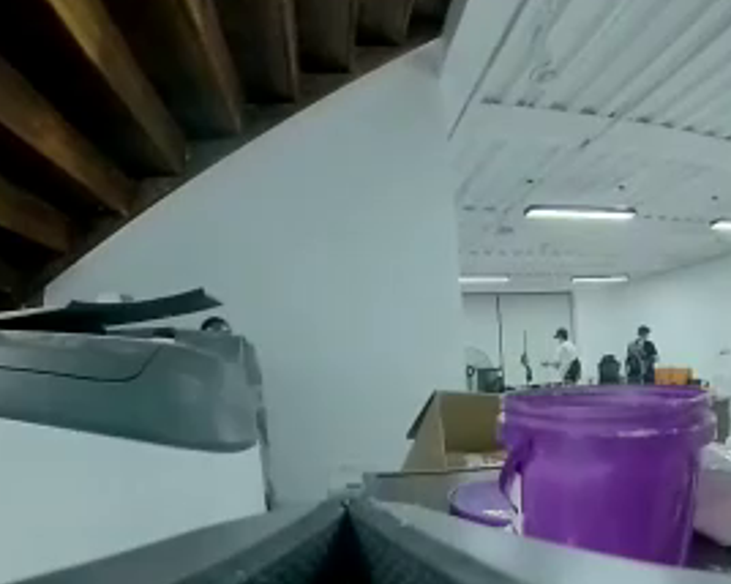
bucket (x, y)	x=612, y=459
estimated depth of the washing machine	No washing machine in this image
